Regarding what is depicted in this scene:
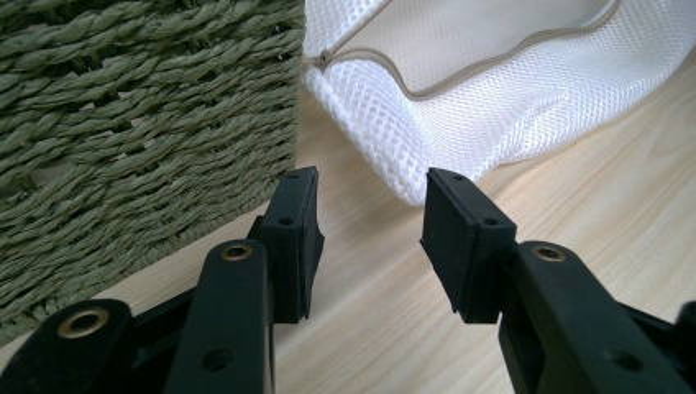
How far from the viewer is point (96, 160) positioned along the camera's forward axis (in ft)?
0.33

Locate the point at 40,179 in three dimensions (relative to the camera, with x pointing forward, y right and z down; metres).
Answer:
(0.093, -0.081, -0.005)

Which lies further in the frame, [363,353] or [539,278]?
[363,353]

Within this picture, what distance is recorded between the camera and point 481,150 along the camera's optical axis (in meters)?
0.19

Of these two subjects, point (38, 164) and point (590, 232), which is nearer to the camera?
point (38, 164)

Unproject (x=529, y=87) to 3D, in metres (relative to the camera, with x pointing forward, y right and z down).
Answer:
(0.225, 0.115, -0.069)

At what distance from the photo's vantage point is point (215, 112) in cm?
11.3

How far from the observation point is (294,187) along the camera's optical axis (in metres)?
0.10

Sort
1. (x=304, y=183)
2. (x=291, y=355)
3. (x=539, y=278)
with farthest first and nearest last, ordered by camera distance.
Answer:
1. (x=291, y=355)
2. (x=304, y=183)
3. (x=539, y=278)

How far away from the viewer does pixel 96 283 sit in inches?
5.47

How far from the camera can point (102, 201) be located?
11.2cm

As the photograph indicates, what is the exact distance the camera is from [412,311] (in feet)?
0.50

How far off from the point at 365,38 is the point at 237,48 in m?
0.16

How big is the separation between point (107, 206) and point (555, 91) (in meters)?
0.25

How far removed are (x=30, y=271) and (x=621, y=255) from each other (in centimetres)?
25.0

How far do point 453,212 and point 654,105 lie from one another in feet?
0.80

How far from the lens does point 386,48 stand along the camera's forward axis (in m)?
0.24

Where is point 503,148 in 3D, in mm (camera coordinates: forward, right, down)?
(190, 83, -26)

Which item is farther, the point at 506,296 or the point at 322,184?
the point at 322,184

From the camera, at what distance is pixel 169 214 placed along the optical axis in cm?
13.7

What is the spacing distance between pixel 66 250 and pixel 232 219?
0.06 metres

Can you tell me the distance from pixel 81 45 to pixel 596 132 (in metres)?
0.26

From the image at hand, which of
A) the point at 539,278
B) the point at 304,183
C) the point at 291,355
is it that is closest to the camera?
the point at 539,278
